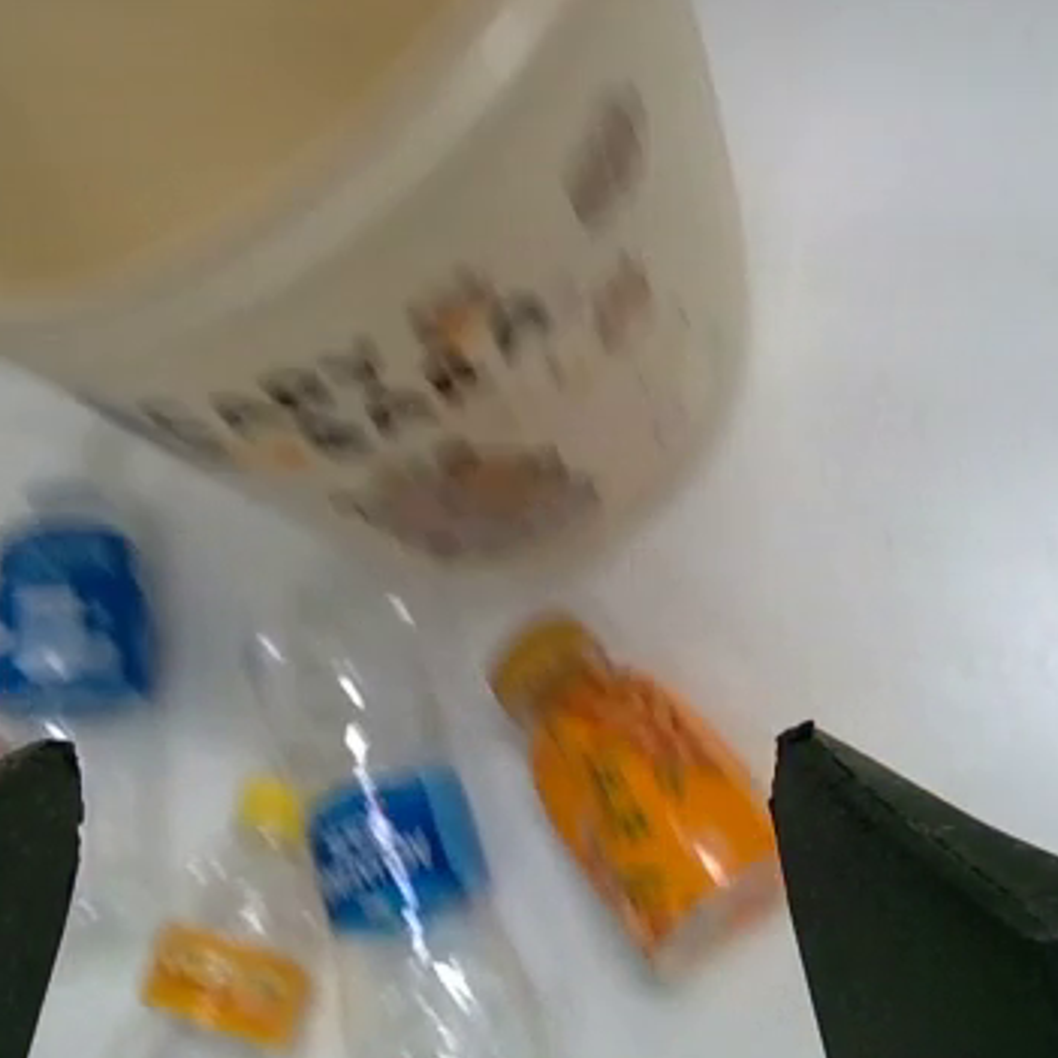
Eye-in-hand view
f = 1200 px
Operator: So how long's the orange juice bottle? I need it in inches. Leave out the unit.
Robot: 4.6
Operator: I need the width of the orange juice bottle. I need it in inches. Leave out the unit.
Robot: 2.2
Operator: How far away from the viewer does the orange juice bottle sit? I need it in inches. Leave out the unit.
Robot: 13.8
